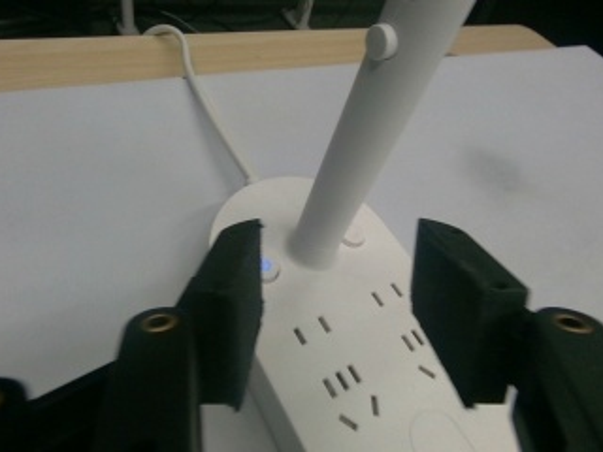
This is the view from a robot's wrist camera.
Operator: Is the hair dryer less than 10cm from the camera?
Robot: No hair dryer in view, so I can't say.
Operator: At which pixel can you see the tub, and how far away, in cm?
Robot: I don't see any tub in this image.
